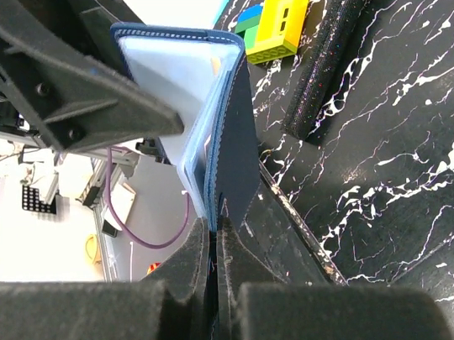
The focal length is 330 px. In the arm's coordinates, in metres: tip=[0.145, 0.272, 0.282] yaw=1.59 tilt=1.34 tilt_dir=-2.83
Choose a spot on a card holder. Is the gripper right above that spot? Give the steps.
Card holder: pixel (194, 70)
Spot straight below the gripper: (434, 260)
Gap right in the image ~ 0.010 m, ignoring height (the point only appears left of the landing spot because of the viewpoint)
Gap up in the image ~ 0.067 m
Image right, in the arm's axes = (cos(yaw), sin(yaw)) = (cos(1.59), sin(1.59)) = (-0.019, 1.000)
Image up, in the arm's axes = (-sin(yaw), cos(yaw)) = (-1.000, -0.019)
Move = gap right * image right + gap up * image up = 0.010 * (-0.019, 1.000) + 0.067 * (-1.000, -0.019) = (-0.067, 0.009) m
New position = tip + move = (0.145, 0.272) + (-0.067, 0.009) = (0.078, 0.281) m
Length of the move = sqrt((-0.067)**2 + 0.009**2) = 0.068 m
Lined up (within 0.02 m)? 0.068 >= 0.02, so no
